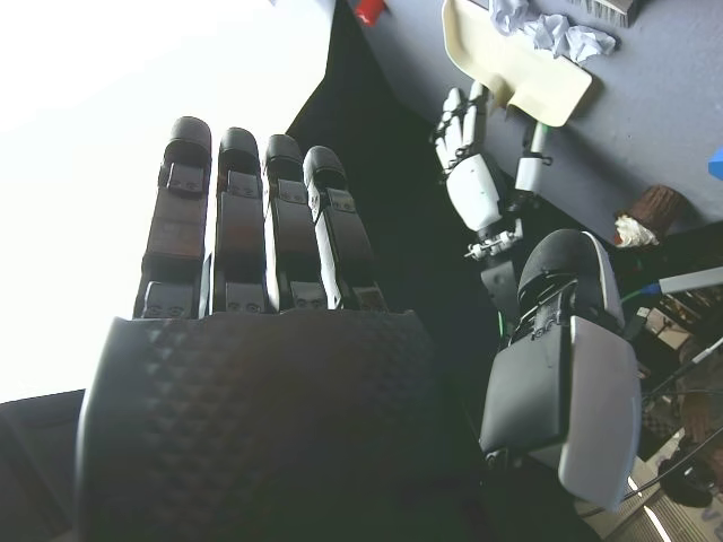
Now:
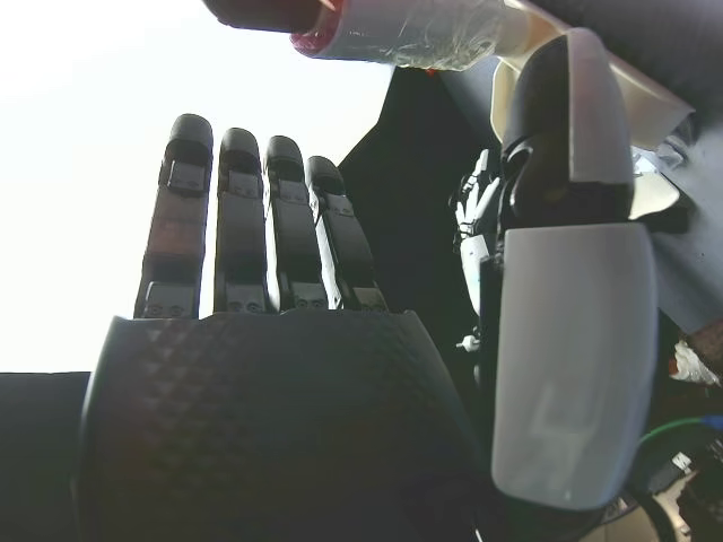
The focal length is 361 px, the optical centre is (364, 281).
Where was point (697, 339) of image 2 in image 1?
[632, 210]
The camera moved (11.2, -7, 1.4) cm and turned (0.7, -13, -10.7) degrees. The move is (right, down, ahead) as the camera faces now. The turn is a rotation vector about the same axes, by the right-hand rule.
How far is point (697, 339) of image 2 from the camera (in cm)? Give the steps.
Same point in image 1: (632, 210)
Lens distortion: too large to triangulate
Depth ≈ 34.1 cm
